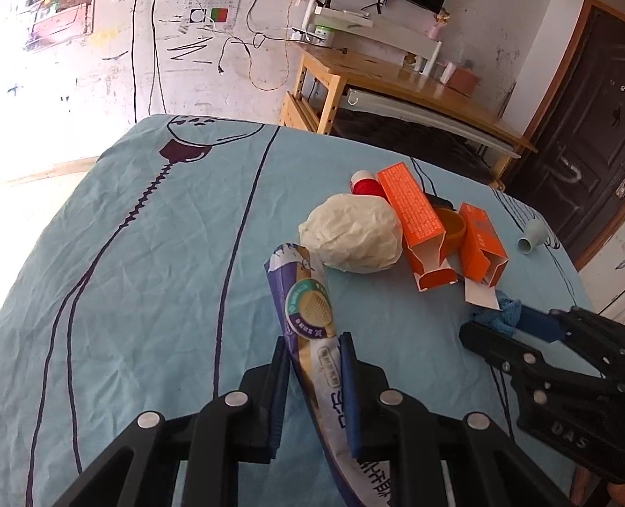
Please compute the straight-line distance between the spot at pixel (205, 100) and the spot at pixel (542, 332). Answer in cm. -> 151.8 cm.
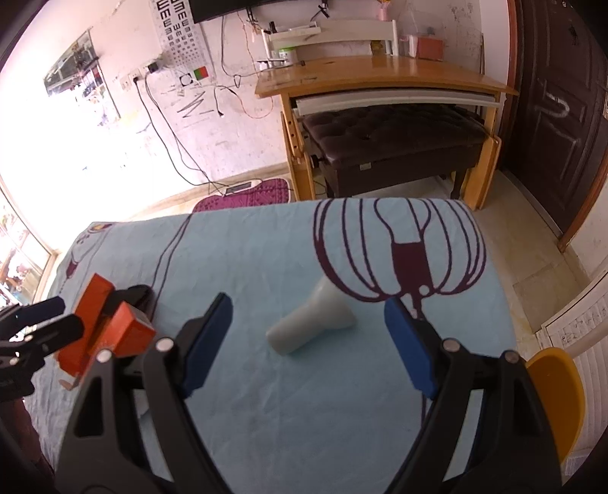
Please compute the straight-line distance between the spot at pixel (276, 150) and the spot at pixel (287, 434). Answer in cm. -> 149.6 cm.
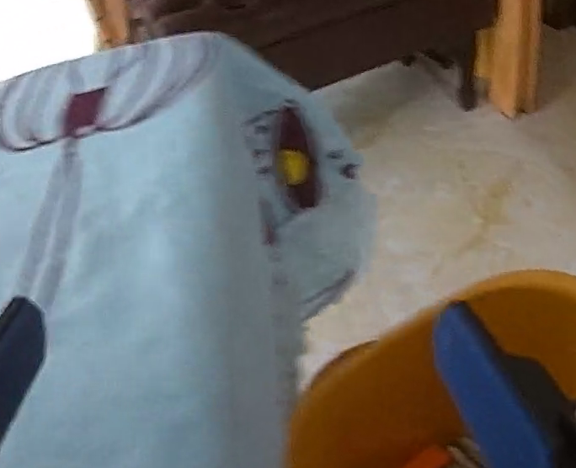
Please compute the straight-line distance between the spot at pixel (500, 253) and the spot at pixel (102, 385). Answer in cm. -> 103.7 cm.
